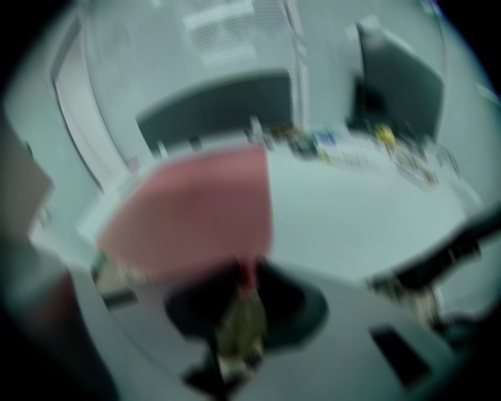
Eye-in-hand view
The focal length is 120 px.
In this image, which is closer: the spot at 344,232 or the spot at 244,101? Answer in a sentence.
The spot at 344,232 is nearer.
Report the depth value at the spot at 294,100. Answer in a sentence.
The depth is 39.6 centimetres.
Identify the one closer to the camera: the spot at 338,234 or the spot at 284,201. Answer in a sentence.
The closer one is the spot at 338,234.
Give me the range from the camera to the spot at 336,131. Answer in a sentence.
The depth is 33.1 centimetres.
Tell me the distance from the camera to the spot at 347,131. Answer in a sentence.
The spot at 347,131 sits about 32.6 centimetres away.
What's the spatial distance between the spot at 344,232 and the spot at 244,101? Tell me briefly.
About 55.1 centimetres.
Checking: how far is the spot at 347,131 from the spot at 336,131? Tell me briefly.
Around 5.2 centimetres, point to point.
